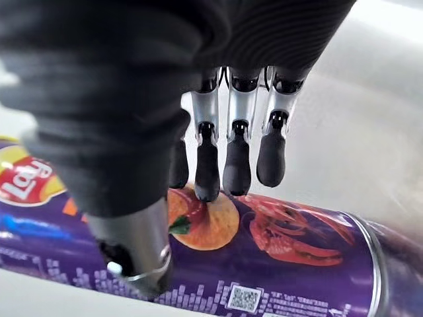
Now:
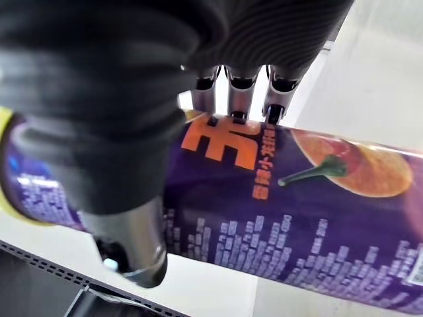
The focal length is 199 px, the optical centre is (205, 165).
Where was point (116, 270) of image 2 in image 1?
on the gripper
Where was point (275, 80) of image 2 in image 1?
on the gripper
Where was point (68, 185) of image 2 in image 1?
on the gripper
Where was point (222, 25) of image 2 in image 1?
on the gripper
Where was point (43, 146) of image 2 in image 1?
on the gripper
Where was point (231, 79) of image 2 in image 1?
on the gripper
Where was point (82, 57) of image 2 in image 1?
on the gripper
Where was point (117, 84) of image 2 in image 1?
on the gripper
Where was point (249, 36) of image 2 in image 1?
on the gripper
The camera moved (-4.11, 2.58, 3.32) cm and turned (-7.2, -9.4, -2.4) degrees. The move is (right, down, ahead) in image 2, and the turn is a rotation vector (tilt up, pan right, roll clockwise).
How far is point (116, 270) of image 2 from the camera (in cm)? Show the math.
Match in image 1: it moves with the camera, so can't triangulate
Depth ≈ 7.4 cm
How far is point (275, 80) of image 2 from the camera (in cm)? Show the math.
Match in image 1: it moves with the camera, so can't triangulate
Depth ≈ 11.0 cm
